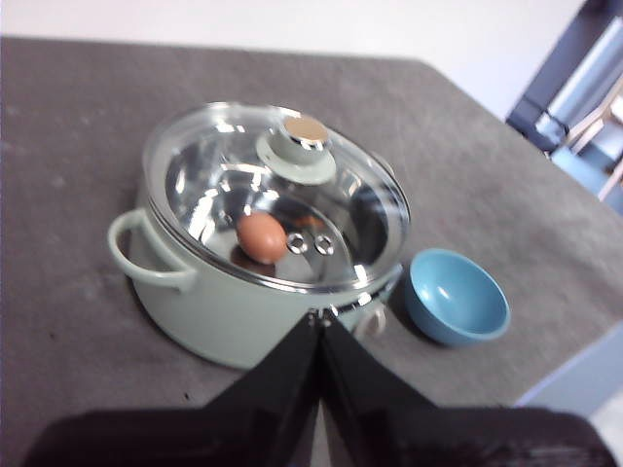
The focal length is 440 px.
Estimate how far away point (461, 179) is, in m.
0.783
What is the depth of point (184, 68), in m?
0.757
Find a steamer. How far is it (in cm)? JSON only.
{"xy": [225, 302], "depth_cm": 32.1}
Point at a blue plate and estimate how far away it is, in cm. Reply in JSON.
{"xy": [456, 297], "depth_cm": 52.8}
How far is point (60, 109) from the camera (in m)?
0.584
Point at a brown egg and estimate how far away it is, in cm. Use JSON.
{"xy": [261, 237], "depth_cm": 41.1}
